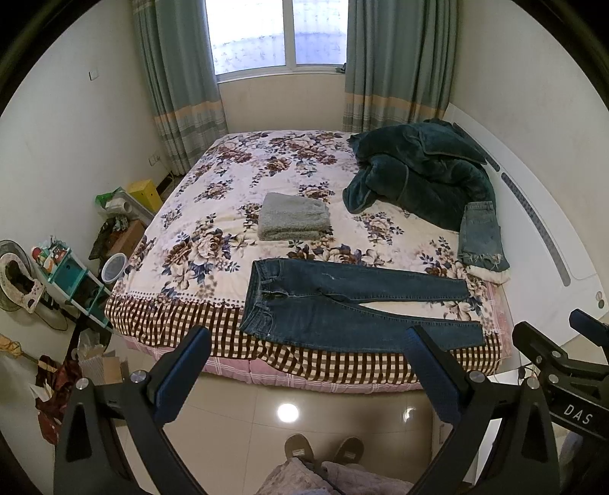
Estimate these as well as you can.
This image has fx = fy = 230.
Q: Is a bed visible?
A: yes
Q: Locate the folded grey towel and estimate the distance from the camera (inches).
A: [293, 217], 37.4in
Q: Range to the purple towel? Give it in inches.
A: not in this picture
